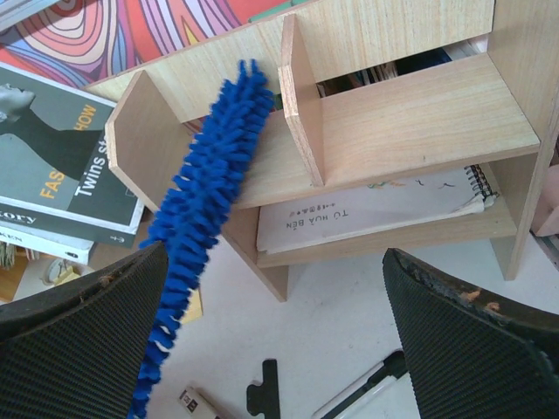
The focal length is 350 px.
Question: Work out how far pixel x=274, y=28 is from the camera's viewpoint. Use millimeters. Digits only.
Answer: 352

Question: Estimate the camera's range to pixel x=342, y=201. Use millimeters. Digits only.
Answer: 458

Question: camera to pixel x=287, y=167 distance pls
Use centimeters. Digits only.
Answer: 37

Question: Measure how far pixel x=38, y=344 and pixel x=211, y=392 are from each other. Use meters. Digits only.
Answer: 0.50

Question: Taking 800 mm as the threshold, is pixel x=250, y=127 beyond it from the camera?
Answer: no

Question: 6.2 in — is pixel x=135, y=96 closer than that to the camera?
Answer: no

